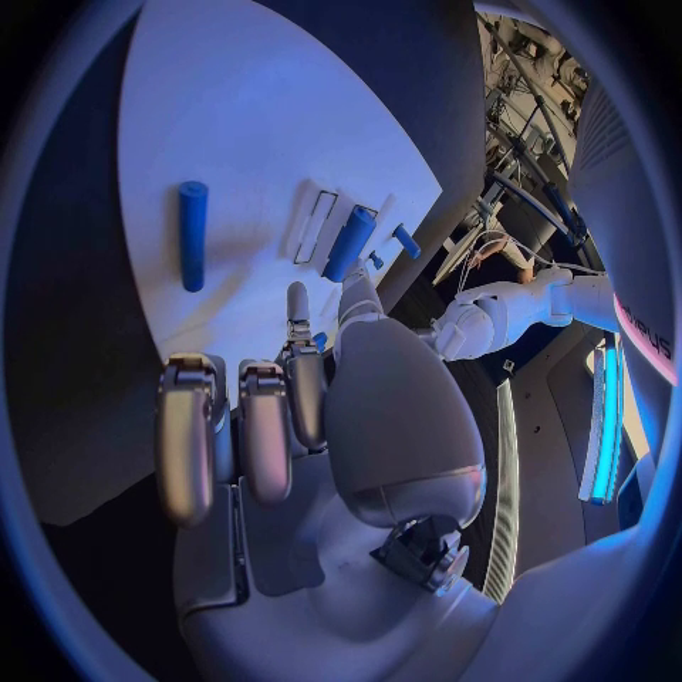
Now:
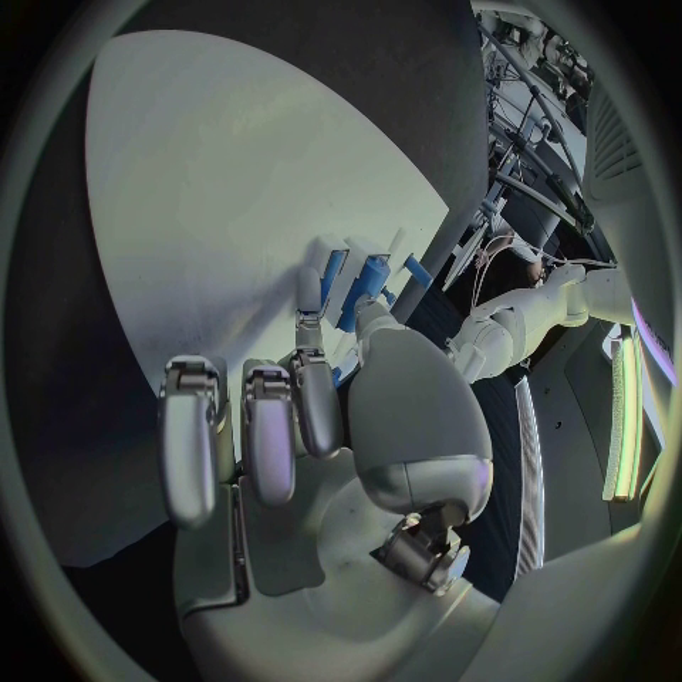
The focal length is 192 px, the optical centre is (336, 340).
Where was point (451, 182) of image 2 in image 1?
[445, 164]
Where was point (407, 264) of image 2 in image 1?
[396, 234]
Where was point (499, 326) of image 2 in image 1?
[481, 310]
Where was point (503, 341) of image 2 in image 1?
[484, 325]
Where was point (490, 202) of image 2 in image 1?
[487, 203]
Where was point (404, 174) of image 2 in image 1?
[396, 140]
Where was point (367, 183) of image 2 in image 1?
[360, 140]
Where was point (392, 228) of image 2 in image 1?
[383, 191]
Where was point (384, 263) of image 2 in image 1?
[371, 218]
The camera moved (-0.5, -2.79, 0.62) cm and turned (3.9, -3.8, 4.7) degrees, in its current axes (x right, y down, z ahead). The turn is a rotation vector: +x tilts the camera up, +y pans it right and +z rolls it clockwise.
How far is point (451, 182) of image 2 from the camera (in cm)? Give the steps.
Same point in image 1: (445, 164)
Lens distortion: too large to triangulate
Depth by eye ~ 21.0 cm
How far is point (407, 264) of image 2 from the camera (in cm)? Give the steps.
Same point in image 1: (396, 234)
Lens distortion: too large to triangulate
Depth by eye ~ 23.9 cm
